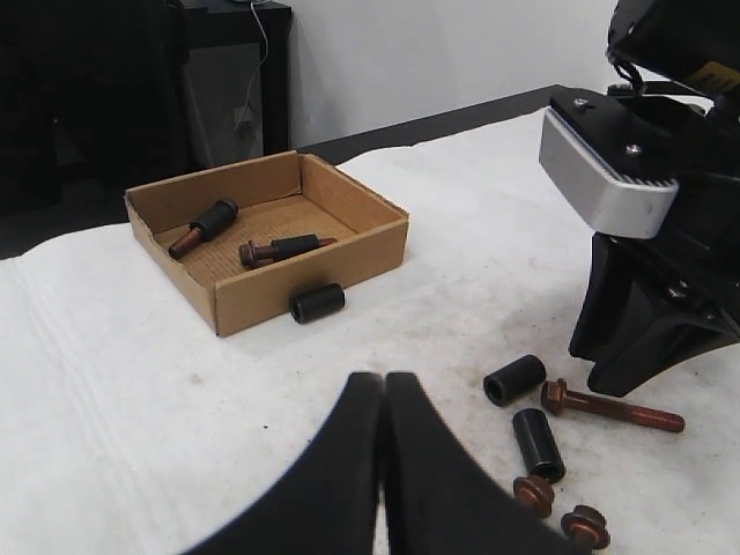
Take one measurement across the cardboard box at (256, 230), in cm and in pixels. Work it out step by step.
True span: about 16.5 cm
Opposite edges: (163, 269), (363, 187)
Span in the image = sqrt((363 - 163)^2 + (269 - 187)^2) = 216 px
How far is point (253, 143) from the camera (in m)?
1.674
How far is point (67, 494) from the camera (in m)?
0.264
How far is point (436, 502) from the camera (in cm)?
7.1
